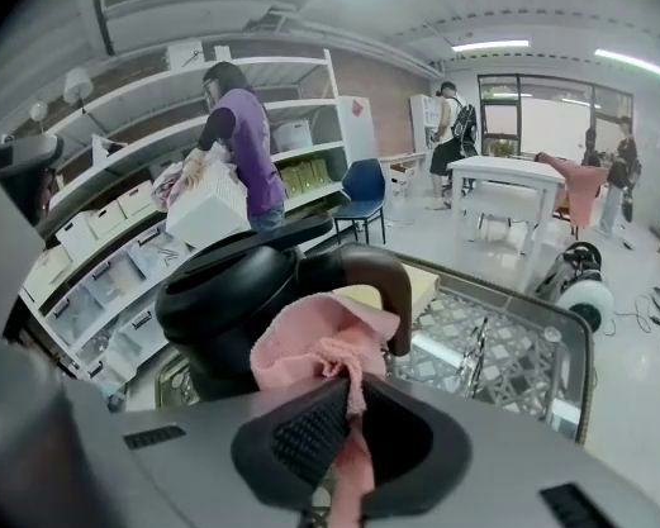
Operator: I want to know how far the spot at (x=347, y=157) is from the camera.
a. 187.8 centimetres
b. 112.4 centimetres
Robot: a.
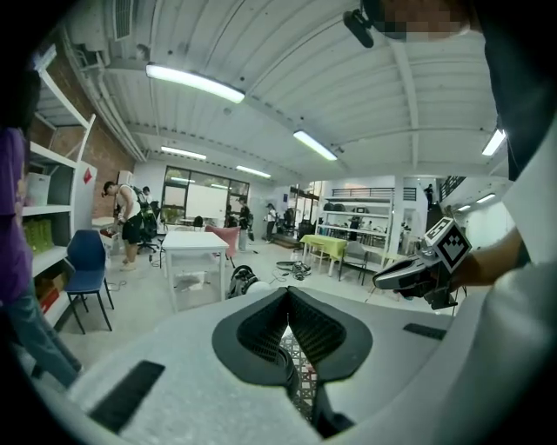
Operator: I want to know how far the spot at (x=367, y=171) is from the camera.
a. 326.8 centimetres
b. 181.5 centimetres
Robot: a.
